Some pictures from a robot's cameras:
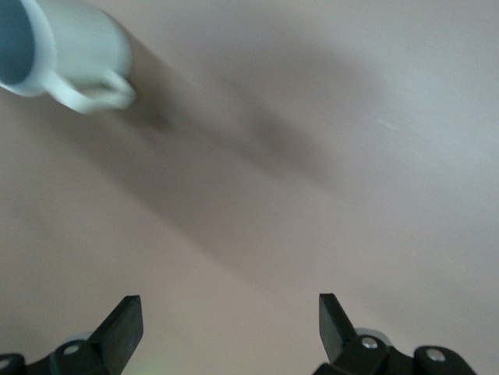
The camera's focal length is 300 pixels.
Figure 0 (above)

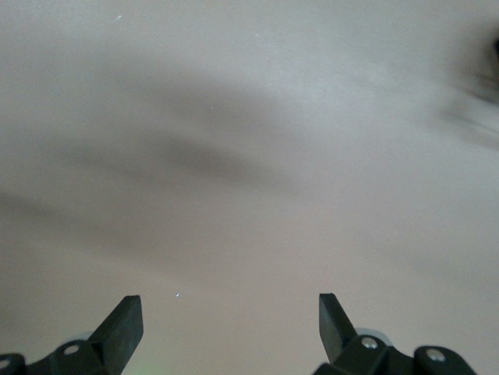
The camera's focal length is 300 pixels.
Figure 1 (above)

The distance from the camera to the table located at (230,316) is 497 millimetres.
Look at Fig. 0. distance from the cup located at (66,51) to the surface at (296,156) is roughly 222 millimetres
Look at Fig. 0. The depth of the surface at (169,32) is 289 millimetres.
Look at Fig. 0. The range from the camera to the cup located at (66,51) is 253 millimetres.
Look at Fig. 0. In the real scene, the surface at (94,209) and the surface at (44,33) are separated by 223 millimetres, point to point.
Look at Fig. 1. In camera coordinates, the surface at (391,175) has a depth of 410 millimetres.
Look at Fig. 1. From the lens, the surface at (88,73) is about 379 millimetres away.
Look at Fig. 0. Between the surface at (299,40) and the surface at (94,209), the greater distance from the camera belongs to the surface at (94,209).
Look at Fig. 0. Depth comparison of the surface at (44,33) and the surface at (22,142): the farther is the surface at (22,142).
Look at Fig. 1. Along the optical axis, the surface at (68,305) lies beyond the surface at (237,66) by 129 millimetres.
